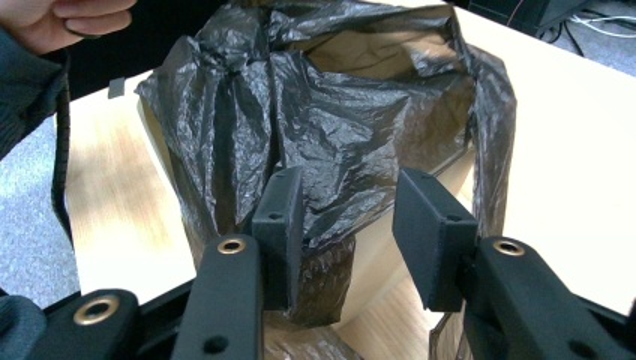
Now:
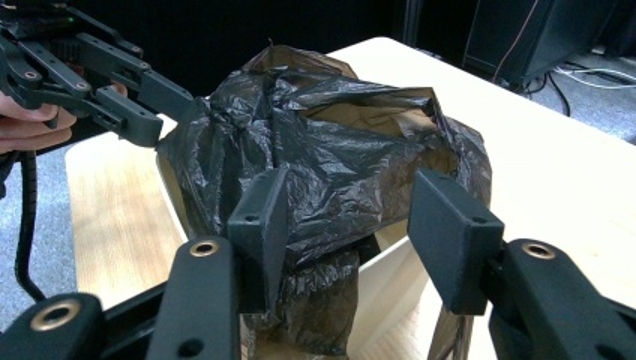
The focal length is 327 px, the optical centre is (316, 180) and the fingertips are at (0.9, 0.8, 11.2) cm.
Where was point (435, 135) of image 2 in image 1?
[452, 66]
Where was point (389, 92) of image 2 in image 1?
[402, 13]
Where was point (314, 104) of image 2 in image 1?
[317, 32]
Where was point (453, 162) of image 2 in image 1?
[474, 97]
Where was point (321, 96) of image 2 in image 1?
[325, 22]
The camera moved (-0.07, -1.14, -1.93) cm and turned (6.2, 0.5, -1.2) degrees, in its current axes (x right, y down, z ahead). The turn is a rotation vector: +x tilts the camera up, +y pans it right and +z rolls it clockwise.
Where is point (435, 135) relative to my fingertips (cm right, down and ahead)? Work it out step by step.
In image 1: (452, 66)
Lens distortion: small
With the camera's turn undone = (452, 66) rotated by (-6.2, -0.5, 1.2) degrees = (447, 107)
Parallax in y = 107 − 135 = -28 px
Pixels from centre = 107 − 180 = -73 px
Depth = (focal length × move down − pixels from centre × move ahead) ÷ parallax = (327 × (-1.14) − (-73) × (-1.93)) ÷ (-28) = (-372.78 − 140.89) ÷ (-28) = -513.67 ÷ (-28) = 18.3 cm
Right of the camera = (x − centre x) × depth ÷ focal length = (435 − 316) × 18.3 ÷ 327 = 6.7 cm
Down from the camera = (y − centre y) × depth ÷ focal length = (135 − 180) × 18.3 ÷ 327 = -2.5 cm
Offset = (right, down, depth) − fingertips = (6.7, -2.5, 18.3) − (0.9, 0.8, 11.2) = (5.8, -3.3, 7.1) cm
Between the fingers? no
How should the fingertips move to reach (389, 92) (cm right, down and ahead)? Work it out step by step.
In image 1: (402, 13)
Lens distortion: small
With the camera's turn undone = (402, 13) rotated by (-6.2, -0.5, 1.2) degrees = (398, 57)
Parallax in y = 57 − 92 = -35 px
Pixels from centre = 57 − 180 = -123 px
Depth = (focal length × move down − pixels from centre × move ahead) ÷ parallax = (327 × (-1.14) − (-123) × (-1.93)) ÷ (-35) = (-372.78 − 237.39) ÷ (-35) = -610.17 ÷ (-35) = 17.4 cm
Right of the camera = (x − centre x) × depth ÷ focal length = (389 − 316) × 17.4 ÷ 327 = 3.9 cm
Down from the camera = (y − centre y) × depth ÷ focal length = (92 − 180) × 17.4 ÷ 327 = -4.7 cm
Offset = (right, down, depth) − fingertips = (3.9, -4.7, 17.4) − (0.9, 0.8, 11.2) = (3.0, -5.5, 6.2) cm
Between the fingers? no
